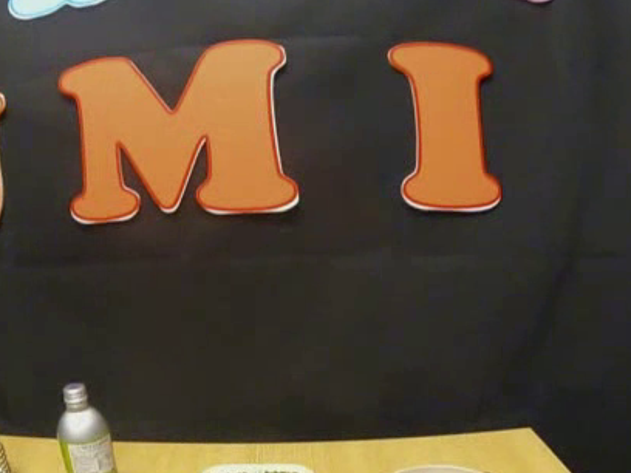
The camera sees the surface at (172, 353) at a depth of 80.1 cm.
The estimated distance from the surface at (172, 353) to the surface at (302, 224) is 32.7 cm.
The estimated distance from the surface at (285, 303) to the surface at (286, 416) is 22.5 cm.
